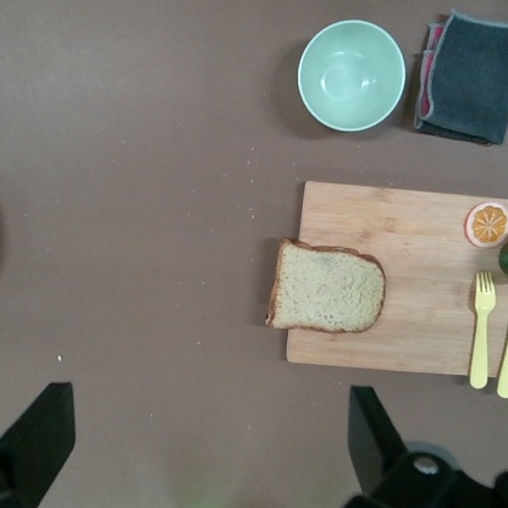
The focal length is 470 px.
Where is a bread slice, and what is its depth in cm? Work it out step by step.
Position in the image: (330, 287)
Edges: (275, 282), (384, 298)
Span in pixels = sqrt((384 - 275)**2 + (298 - 282)**2) = 110 px
True span ~ 13.8 cm
Depth = focal length * true span / span in pixels = 470 * 13.8 / 110 = 59.0 cm
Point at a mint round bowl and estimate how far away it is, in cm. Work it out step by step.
Position in the image: (351, 65)
Edges: (351, 20), (351, 131)
Span in pixels = 131 - 20 = 111 px
True span ~ 12.1 cm
Depth = focal length * true span / span in pixels = 470 * 12.1 / 111 = 51.2 cm
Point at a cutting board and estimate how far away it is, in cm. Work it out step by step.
Position in the image: (408, 228)
Edges: (416, 372), (433, 193)
Span in pixels = sqrt((433 - 416)**2 + (372 - 193)**2) = 180 px
True span ~ 23.8 cm
Depth = focal length * true span / span in pixels = 470 * 23.8 / 180 = 62.1 cm
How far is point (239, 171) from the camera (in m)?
0.60
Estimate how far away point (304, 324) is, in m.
0.59
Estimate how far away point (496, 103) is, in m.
0.56
